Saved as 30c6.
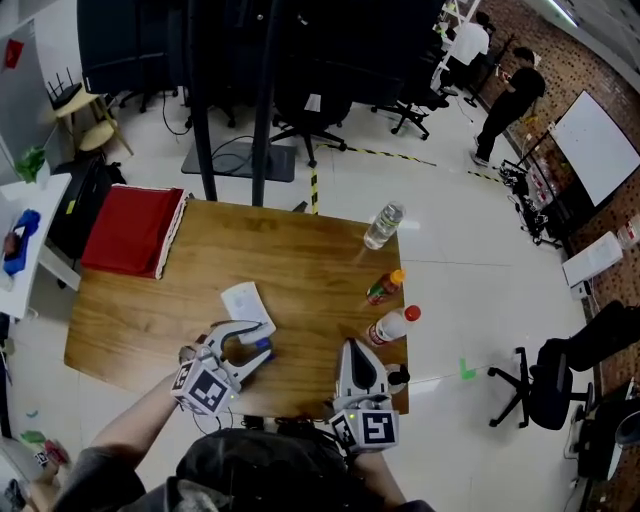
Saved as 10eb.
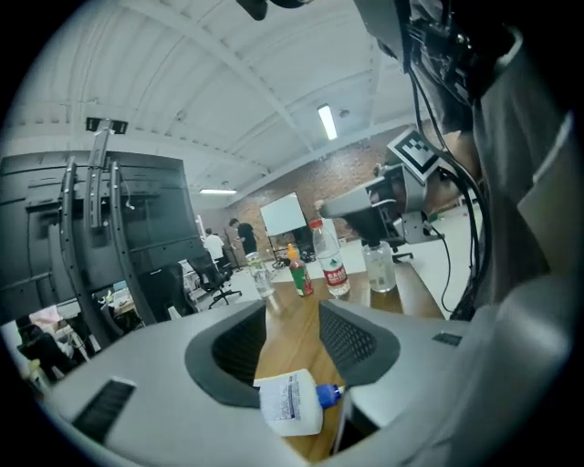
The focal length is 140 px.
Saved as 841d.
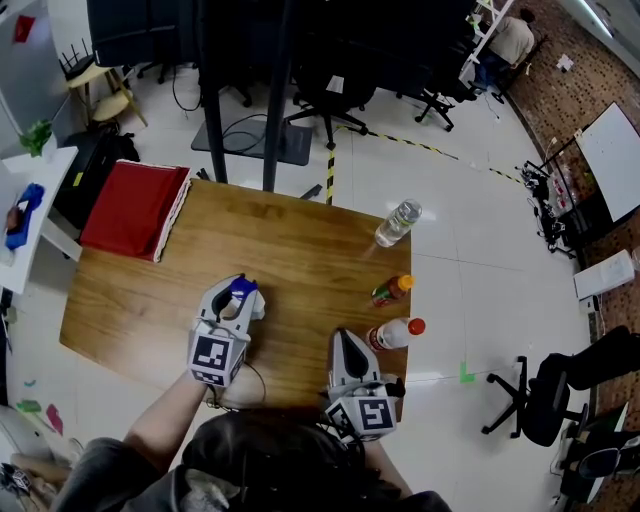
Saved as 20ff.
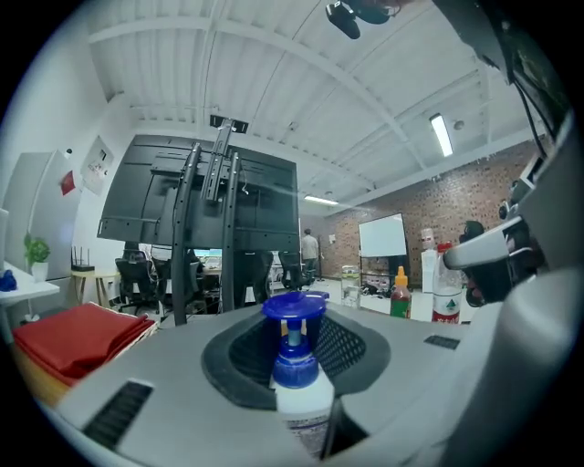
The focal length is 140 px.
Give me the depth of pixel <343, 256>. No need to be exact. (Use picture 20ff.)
17ft.
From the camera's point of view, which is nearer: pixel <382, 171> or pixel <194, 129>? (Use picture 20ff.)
Pixel <194, 129>.
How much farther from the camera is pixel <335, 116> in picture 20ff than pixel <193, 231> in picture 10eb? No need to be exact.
4ft.
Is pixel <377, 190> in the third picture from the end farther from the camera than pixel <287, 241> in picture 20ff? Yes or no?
No.
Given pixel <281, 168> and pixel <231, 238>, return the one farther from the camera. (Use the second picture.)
Pixel <231, 238>.
